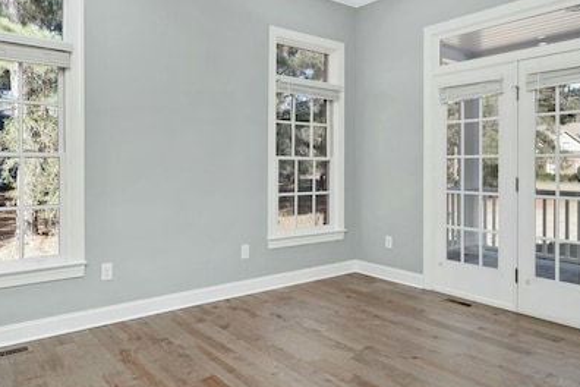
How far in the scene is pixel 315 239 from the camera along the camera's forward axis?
484 centimetres

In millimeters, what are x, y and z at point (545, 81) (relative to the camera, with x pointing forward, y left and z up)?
(3479, -2070, 910)

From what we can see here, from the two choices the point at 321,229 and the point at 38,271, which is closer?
the point at 38,271

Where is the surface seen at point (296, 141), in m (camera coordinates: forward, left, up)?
(4.72, -0.07, 0.57)

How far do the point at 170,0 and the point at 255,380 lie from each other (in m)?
3.02

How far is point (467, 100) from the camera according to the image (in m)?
4.06

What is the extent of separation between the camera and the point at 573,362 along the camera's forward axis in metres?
2.88

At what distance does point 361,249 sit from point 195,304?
206 cm

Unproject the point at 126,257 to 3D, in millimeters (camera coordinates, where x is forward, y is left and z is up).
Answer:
(3636, 1300, -495)

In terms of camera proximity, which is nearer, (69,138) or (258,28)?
(69,138)

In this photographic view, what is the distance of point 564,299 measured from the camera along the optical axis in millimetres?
3511

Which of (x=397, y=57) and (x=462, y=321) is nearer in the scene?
(x=462, y=321)

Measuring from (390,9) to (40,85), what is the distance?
3.48 metres

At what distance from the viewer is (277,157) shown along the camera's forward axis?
14.8 feet

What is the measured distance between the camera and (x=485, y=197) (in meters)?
3.98

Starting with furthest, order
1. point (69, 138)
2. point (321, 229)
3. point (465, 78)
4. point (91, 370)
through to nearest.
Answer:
point (321, 229) → point (465, 78) → point (69, 138) → point (91, 370)

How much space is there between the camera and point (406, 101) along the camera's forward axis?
4564 mm

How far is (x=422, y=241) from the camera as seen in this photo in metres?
4.51

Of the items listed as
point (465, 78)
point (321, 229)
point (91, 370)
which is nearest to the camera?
point (91, 370)

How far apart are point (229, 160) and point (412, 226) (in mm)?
1993

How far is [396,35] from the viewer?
4.62m

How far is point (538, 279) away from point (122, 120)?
3589 mm

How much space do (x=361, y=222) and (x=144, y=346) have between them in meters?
2.81
